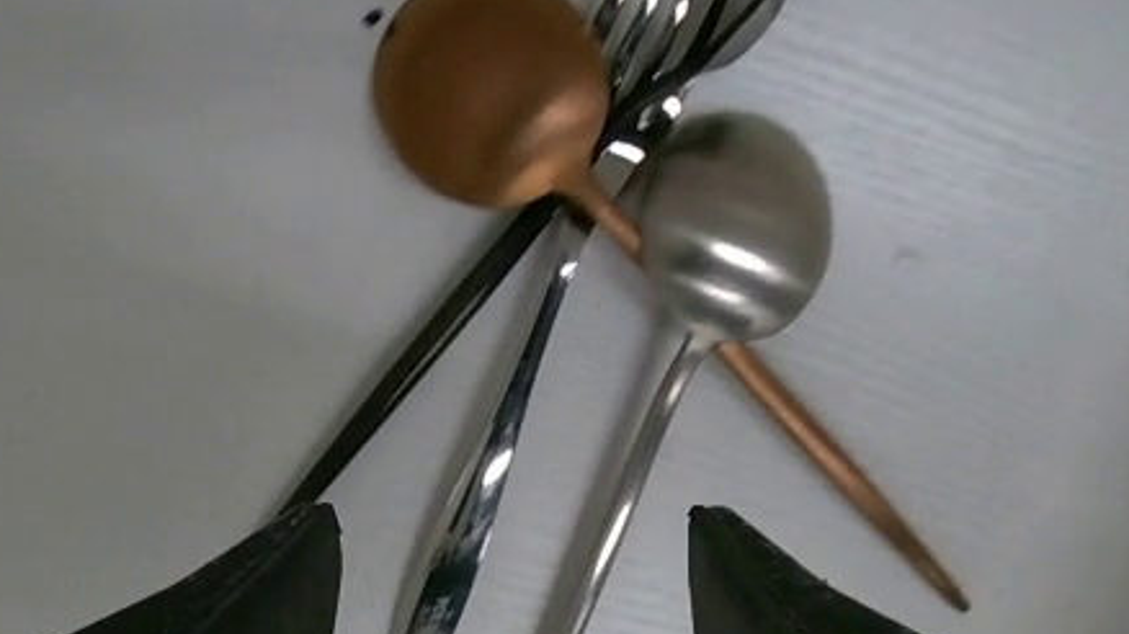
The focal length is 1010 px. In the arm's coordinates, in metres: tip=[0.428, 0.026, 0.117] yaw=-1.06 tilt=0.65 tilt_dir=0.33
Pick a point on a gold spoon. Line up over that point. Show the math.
Gold spoon: at (491, 68)
Going straight down, the gripper lands at: (468, 386)
Offset right in the image ≈ 0.006 m
Offset up in the image ≈ 0.071 m
Image right, in the arm's axes = (cos(yaw), sin(yaw)) = (cos(-1.06), sin(-1.06)) = (0.489, -0.872)
Image up, in the arm's axes = (-sin(yaw), cos(yaw)) = (0.872, 0.489)
Move = offset right × image right + offset up × image up = 0.006 × (0.489, -0.872) + 0.071 × (0.872, 0.489) = (0.065, 0.029) m
New position = tip + move = (0.428, 0.026) + (0.065, 0.029) = (0.493, 0.055) m
Length of the move = √(0.065² + 0.029²) = 0.071 m
Lined up before the move (within 0.02 m)? 0.071 ≥ 0.02, so no
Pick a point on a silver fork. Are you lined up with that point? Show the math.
Silver fork: at (668, 39)
Going straight down, the gripper lands at: (468, 386)
Offset right in the image ≈ 0.045 m
Offset up in the image ≈ 0.078 m
Image right, in the arm's axes = (cos(yaw), sin(yaw)) = (cos(-1.06), sin(-1.06)) = (0.489, -0.872)
Image up, in the arm's axes = (-sin(yaw), cos(yaw)) = (0.872, 0.489)
Move = offset right × image right + offset up × image up = 0.045 × (0.489, -0.872) + 0.078 × (0.872, 0.489) = (0.090, -0.001) m
New position = tip + move = (0.428, 0.026) + (0.090, -0.001) = (0.518, 0.025) m
Length of the move = √(0.090² + (-0.001)²) = 0.090 m
Lined up (within 0.02 m)? 0.090 ≥ 0.02, so no
